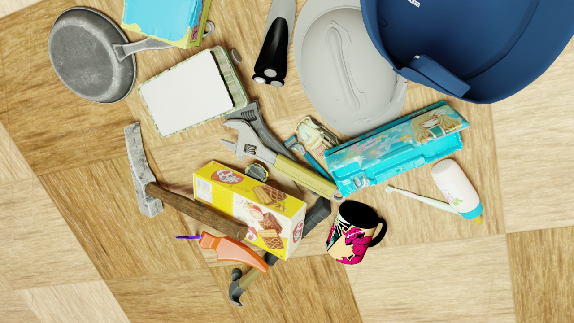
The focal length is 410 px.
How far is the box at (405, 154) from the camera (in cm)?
68.5
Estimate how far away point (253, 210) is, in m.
0.786
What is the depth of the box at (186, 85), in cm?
74.2
